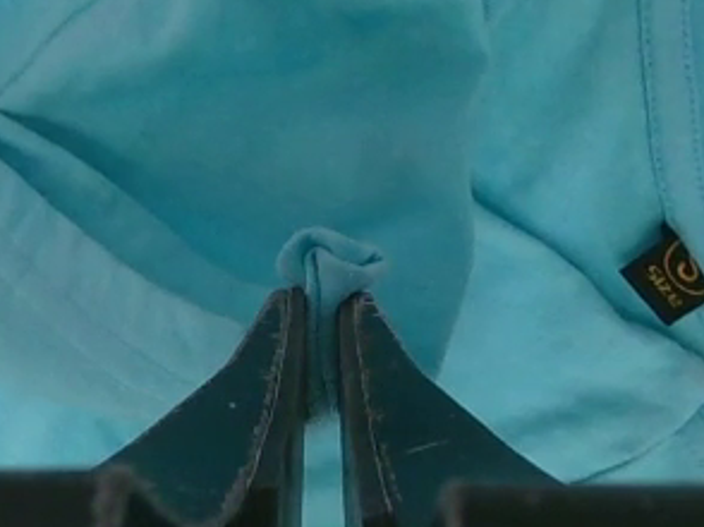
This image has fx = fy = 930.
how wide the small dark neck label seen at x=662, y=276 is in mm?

~17 millimetres

